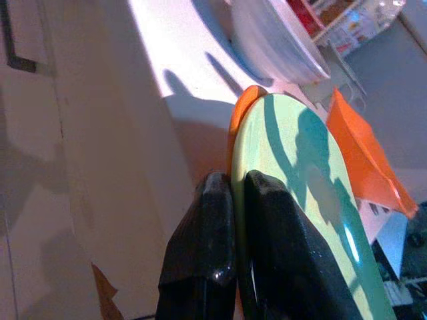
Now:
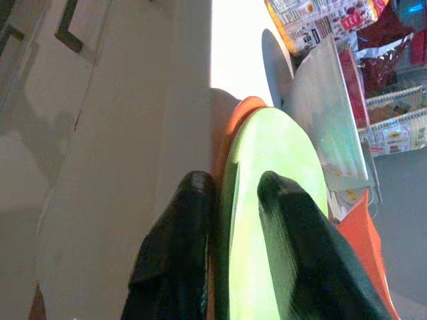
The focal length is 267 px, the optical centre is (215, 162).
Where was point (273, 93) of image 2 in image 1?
[214, 34]
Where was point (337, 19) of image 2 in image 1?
out of view
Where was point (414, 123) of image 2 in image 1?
[368, 4]
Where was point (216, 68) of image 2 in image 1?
[144, 33]
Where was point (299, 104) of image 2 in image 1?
[241, 34]
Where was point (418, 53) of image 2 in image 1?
out of view
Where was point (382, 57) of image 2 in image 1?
out of view
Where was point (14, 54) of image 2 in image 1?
out of view
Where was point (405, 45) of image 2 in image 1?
out of view
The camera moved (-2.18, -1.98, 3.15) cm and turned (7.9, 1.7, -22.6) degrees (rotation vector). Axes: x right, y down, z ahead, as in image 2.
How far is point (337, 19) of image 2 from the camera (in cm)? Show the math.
In image 1: out of view, so can't triangulate
Estimated depth ≈ 35.3 cm
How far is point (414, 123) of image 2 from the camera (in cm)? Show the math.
In image 1: (368, 4)
Lens distortion: small
Corrected for the turn = (368, 4) rotated by (-7.9, -1.7, 22.6) degrees = (389, 114)
Disparity in x = 389 − 414 = -25 px
Pixels from centre = 389 − 215 = 174 px
Depth = (focal length × move right − pixels from centre × move ahead) / disparity = (267 × (-2.18) − 174 × 3.15) / (-25) = (-582.06 − 548.1) / (-25) = -1130.16 / (-25) = 45.2 cm
